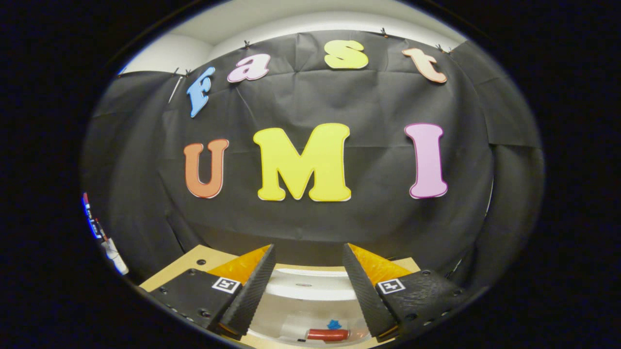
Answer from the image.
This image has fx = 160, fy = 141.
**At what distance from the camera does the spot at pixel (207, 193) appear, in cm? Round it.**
60 centimetres

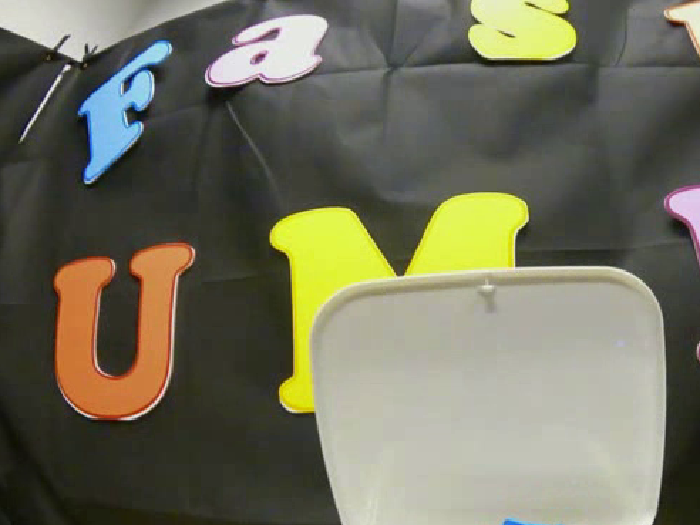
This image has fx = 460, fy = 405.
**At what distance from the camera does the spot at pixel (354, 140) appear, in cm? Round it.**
62 centimetres

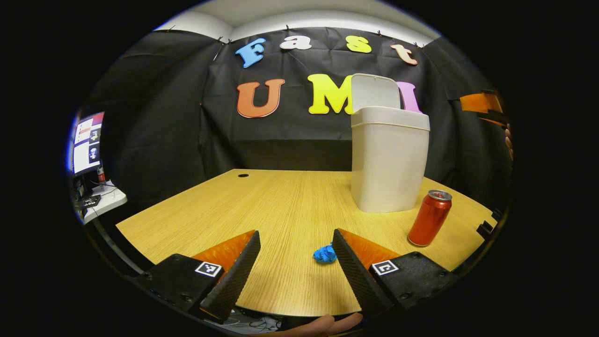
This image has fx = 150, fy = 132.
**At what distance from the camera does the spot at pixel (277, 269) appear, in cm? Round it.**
17 centimetres

